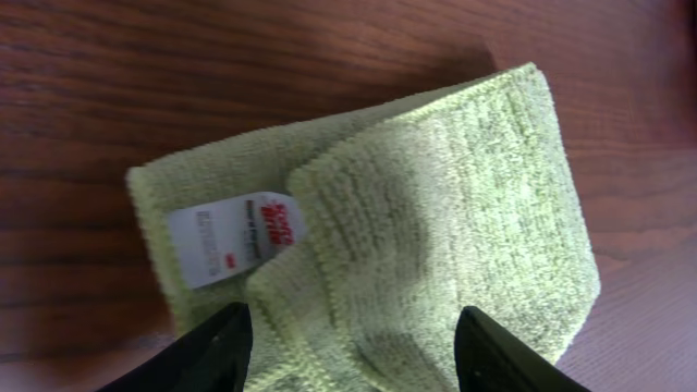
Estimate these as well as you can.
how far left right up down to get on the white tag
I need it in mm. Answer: Just 30 millimetres to the left and 24 millimetres up.
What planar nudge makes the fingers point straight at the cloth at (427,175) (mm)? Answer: Move 25 millimetres to the right and 29 millimetres up to align with the cloth at (427,175).
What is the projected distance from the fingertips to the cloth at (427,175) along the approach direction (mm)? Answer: That'd be 33 millimetres.
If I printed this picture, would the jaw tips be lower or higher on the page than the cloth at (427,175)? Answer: In the picture, the jaw tips appear lower than the cloth at (427,175).
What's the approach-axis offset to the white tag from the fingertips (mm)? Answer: Approx. 7 millimetres.
